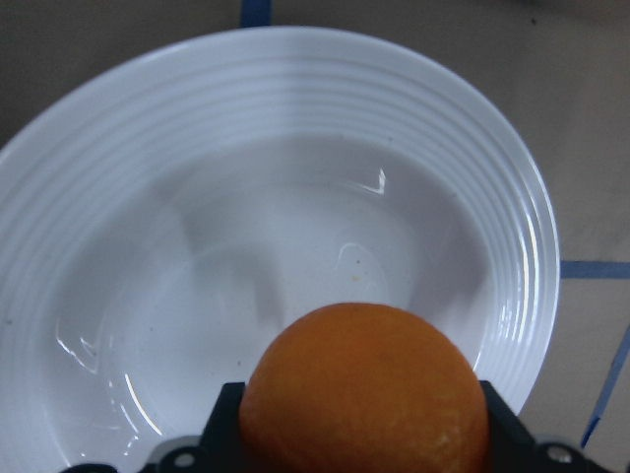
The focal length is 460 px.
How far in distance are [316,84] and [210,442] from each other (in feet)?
0.33

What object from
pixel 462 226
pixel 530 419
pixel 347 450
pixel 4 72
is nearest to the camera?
pixel 347 450

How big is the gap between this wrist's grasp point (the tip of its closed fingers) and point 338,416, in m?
0.05

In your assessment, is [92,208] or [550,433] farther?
[550,433]

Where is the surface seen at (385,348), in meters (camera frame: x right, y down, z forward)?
(0.019, 0.031, 0.128)

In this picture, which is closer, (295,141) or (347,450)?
(347,450)

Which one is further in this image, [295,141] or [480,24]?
[480,24]

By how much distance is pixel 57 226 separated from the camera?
12.3 centimetres

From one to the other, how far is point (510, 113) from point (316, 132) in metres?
0.10

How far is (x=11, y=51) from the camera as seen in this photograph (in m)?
0.13

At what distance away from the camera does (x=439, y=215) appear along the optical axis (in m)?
0.17

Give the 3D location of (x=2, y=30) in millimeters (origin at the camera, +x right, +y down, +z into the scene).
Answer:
(-91, -60, 130)

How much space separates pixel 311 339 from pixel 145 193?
6.4 centimetres

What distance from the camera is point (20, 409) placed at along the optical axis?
138 millimetres

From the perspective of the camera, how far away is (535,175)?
16.7cm

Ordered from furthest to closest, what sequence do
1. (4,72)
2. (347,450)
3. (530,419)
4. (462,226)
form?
(530,419), (462,226), (4,72), (347,450)

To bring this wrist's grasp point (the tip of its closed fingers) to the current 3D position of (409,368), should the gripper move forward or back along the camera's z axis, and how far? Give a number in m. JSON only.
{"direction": "back", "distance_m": 0.036}

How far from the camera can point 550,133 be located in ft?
0.68

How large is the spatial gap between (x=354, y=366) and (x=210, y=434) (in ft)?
0.14

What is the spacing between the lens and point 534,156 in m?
0.21

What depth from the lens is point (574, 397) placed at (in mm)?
280

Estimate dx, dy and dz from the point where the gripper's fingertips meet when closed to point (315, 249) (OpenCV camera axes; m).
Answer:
(-0.013, -0.053, 0.019)

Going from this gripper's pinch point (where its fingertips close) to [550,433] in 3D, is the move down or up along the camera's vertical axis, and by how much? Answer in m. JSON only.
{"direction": "down", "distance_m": 0.064}

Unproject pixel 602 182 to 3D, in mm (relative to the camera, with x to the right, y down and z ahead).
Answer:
(142, -28, 227)

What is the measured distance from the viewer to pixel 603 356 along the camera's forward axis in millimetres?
275

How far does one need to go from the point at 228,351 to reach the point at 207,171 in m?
0.08
